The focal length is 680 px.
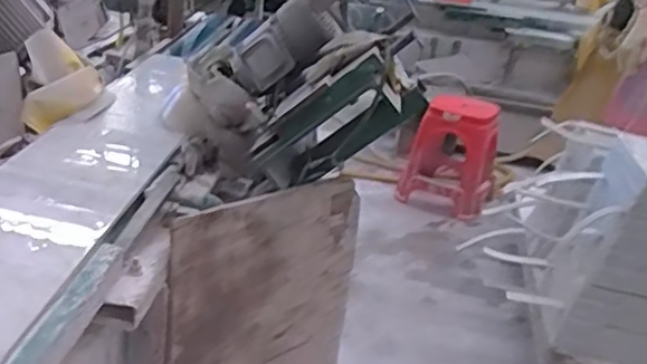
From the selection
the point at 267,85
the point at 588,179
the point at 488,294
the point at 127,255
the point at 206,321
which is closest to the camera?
the point at 127,255

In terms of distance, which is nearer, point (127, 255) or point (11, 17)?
point (127, 255)

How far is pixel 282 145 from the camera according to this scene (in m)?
1.397

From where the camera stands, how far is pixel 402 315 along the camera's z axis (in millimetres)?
2385

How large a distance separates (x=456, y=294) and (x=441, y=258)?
0.236 m

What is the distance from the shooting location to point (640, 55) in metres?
2.311

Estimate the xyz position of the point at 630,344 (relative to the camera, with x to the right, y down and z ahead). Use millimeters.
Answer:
(783, 423, 1885)

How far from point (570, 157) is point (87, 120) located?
1.556 m

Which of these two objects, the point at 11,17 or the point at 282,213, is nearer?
the point at 282,213

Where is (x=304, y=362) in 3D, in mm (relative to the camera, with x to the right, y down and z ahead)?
(-47, 437, 1650)

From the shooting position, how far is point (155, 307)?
1236mm

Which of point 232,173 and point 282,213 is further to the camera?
point 232,173

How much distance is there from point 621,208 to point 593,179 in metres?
0.258

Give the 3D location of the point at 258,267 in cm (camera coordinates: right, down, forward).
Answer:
(-13.7, 18.0, 142.7)

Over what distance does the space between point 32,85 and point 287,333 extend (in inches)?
33.04

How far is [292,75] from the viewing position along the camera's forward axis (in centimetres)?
150.9

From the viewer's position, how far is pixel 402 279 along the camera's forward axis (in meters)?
2.613

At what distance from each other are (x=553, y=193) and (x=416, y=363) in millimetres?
678

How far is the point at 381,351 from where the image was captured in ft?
7.157

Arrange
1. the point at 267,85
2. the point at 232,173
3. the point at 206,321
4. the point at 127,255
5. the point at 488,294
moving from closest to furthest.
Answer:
1. the point at 127,255
2. the point at 206,321
3. the point at 267,85
4. the point at 232,173
5. the point at 488,294

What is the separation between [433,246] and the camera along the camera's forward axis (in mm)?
2856

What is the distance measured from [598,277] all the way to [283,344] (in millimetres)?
839

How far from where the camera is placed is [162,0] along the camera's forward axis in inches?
105.18
